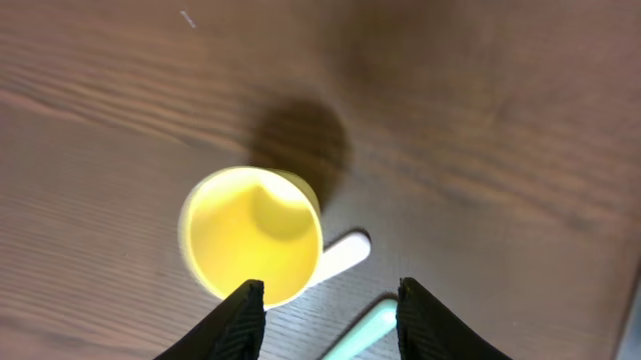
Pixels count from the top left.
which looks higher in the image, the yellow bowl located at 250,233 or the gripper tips The yellow bowl located at 250,233 is higher in the image.
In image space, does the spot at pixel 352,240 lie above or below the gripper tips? In the photo, the spot at pixel 352,240 is above the gripper tips.
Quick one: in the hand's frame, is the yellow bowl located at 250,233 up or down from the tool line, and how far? It's 0.070 metres down.
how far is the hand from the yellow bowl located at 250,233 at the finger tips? I estimate 0.156 metres.
